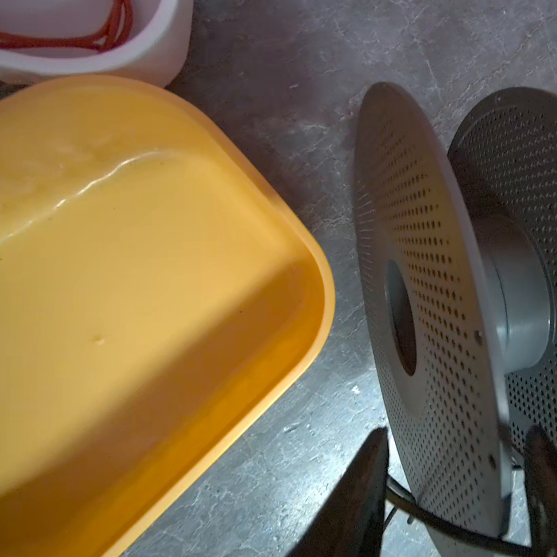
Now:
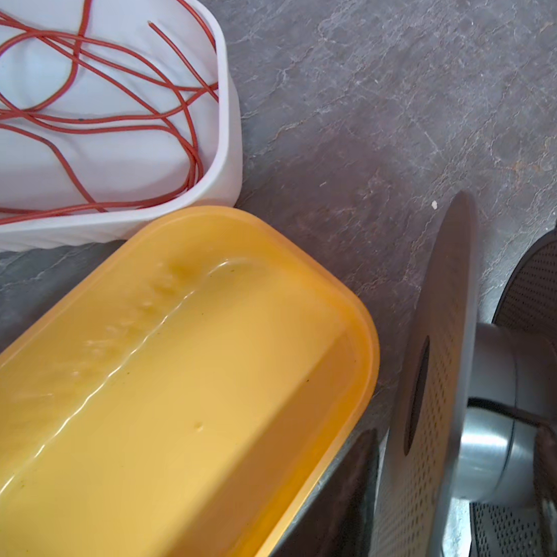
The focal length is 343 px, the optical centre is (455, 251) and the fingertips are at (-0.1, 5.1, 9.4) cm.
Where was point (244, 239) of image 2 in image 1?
[179, 132]
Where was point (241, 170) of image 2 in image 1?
[188, 36]
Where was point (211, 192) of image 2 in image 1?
[143, 60]
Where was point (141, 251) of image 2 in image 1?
[32, 117]
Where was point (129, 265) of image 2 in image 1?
[12, 129]
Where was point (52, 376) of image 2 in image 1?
out of view
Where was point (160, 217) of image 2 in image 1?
[64, 77]
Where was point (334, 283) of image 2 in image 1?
[285, 211]
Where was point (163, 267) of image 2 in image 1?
[63, 141]
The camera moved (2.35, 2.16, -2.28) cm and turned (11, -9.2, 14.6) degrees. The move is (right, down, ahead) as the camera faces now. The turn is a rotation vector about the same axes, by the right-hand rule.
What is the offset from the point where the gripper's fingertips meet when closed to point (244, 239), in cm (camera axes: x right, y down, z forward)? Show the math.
Same point in image 1: (179, 132)
Lens distortion: small, but non-square pixels can throw off triangulation
Estimated depth ≈ 23.6 cm
Right of the camera = (x − centre x) × depth ÷ focal length = (244 − 455) × 23.6 ÷ 343 = -14.5 cm
Down from the camera = (y − centre y) × depth ÷ focal length = (239 − 251) × 23.6 ÷ 343 = -0.8 cm
Offset = (right, down, depth) − fingertips = (-14.5, -0.8, 23.6) − (-0.1, 5.1, 9.4) = (-14.4, -5.9, 14.2) cm
Between the fingers? no
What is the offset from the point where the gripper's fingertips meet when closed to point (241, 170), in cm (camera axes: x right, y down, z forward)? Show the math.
Same point in image 1: (188, 36)
Lens distortion: small, but non-square pixels can throw off triangulation
Estimated depth ≈ 26.9 cm
Right of the camera ≈ -16.9 cm
Down from the camera ≈ -6.0 cm
Offset = (right, down, depth) − fingertips = (-16.9, -6.0, 26.9) − (-0.1, 5.1, 9.4) = (-16.8, -11.1, 17.5) cm
Between the fingers? no
